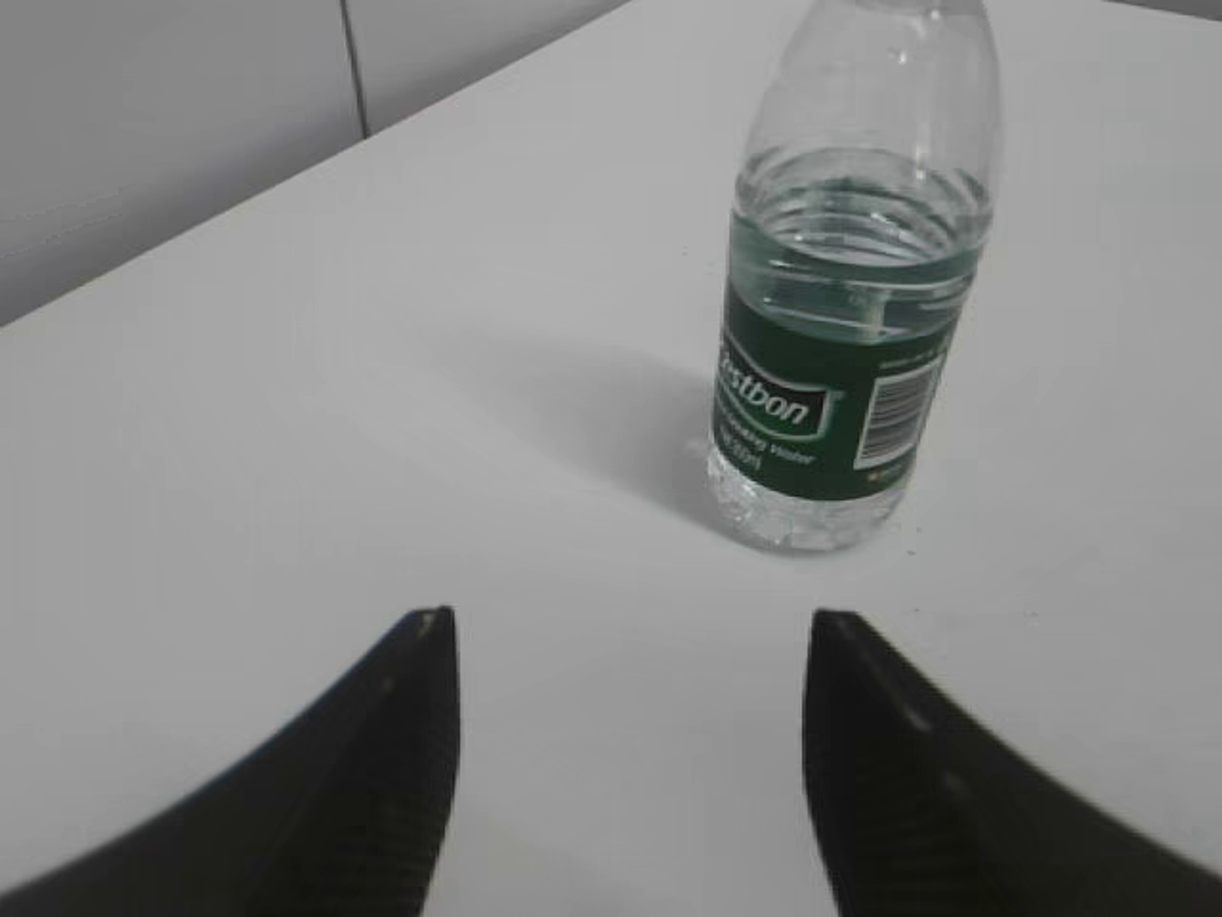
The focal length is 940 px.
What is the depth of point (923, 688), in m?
0.10
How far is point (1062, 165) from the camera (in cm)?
43.4
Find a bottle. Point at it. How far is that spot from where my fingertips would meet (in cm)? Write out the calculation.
Where the fingertips would meet: at (628, 674), depth ~ 12.0 cm
Bottle: at (867, 180), depth ~ 20.2 cm
Forward = object depth - fingertip depth = 20.2 - 12.0 = 8.2 cm
Right of the fingertips ~ 5.3 cm
Down from the fingertips ~ -8.5 cm
Total distance = sqrt(forward**2 + right**2 + down**2) = sqrt(8.2**2 + 5.3**2 + (-8.5)**2) = 12.9 cm
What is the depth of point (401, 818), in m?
0.10
